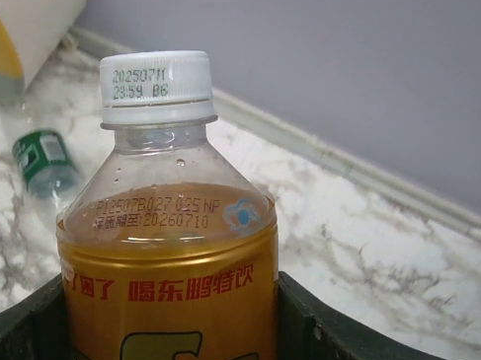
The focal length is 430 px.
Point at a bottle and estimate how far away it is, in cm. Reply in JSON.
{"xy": [168, 223], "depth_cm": 10.3}
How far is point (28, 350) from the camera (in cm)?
9.4
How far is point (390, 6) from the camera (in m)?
0.392
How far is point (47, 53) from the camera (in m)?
0.548
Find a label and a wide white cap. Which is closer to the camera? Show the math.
Label: at (40, 153), depth ~ 49.1 cm
Wide white cap: at (154, 82), depth ~ 10.6 cm
Comparison: 10.6 < 49.1
Closer: wide white cap
